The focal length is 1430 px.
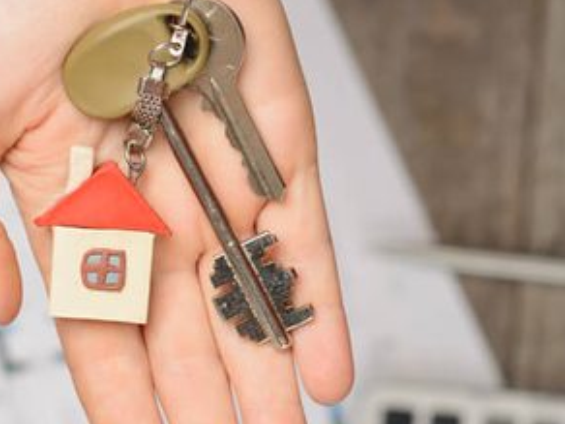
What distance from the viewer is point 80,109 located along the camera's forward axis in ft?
1.85

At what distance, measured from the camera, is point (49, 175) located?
0.58 m

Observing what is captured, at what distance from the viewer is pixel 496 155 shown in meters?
0.75

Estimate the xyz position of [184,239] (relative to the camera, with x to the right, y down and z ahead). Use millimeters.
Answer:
(-40, 11, 585)

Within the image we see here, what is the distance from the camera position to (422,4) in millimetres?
741

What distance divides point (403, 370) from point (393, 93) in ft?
0.46

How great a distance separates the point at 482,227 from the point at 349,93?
0.10 m

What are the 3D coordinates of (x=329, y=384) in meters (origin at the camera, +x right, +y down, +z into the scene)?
(0.02, 0.07, 0.56)

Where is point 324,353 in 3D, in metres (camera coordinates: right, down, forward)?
(0.02, 0.05, 0.56)

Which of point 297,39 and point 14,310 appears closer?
point 14,310

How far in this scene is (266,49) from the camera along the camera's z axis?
0.58 m

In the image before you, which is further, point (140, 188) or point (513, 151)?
point (513, 151)

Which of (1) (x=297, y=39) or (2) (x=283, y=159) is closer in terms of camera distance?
(2) (x=283, y=159)

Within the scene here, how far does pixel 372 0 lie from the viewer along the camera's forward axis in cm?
74

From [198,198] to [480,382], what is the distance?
0.75 feet

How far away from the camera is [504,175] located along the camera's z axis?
745 mm

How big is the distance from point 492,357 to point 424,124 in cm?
12

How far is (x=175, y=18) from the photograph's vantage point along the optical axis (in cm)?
55

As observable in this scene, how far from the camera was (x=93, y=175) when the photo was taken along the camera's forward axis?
56 centimetres

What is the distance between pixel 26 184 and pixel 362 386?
9.1 inches

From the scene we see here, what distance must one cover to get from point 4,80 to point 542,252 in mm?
320
